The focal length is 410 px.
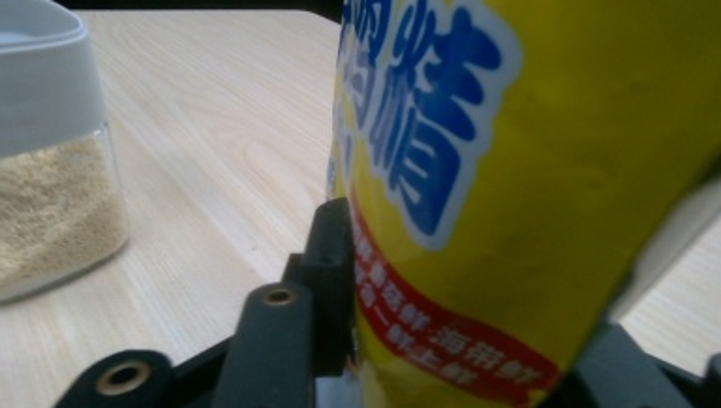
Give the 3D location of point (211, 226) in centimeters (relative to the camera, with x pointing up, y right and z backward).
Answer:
(-1.3, -8.5, -23.1)

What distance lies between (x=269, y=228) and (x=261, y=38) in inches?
14.77

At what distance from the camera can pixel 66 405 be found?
5.4 centimetres

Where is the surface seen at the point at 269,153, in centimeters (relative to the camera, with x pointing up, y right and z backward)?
(3.8, -6.8, -30.5)

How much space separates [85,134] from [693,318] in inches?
13.13

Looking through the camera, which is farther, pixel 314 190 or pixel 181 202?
pixel 314 190

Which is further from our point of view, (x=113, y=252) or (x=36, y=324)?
(x=113, y=252)

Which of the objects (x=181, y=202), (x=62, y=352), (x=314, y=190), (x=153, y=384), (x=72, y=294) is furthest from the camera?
(x=314, y=190)

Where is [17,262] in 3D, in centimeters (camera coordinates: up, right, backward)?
(-2.4, -14.0, -16.5)

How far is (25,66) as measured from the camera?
0.426 ft

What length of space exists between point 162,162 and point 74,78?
0.132 m

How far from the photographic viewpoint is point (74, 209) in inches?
6.81

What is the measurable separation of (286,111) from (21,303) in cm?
24.4

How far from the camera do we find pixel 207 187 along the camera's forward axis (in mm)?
260

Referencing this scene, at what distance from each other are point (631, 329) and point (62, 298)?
0.288 m

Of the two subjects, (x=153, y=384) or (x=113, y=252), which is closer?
(x=153, y=384)

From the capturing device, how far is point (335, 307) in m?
0.075

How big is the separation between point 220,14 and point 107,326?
53.2 centimetres

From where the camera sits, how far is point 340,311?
75 mm

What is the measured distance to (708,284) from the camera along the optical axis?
0.274 m

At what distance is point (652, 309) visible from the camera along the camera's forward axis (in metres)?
0.243

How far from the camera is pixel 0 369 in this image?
150 mm

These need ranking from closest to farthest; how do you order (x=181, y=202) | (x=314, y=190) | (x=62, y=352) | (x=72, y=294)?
(x=62, y=352) → (x=72, y=294) → (x=181, y=202) → (x=314, y=190)
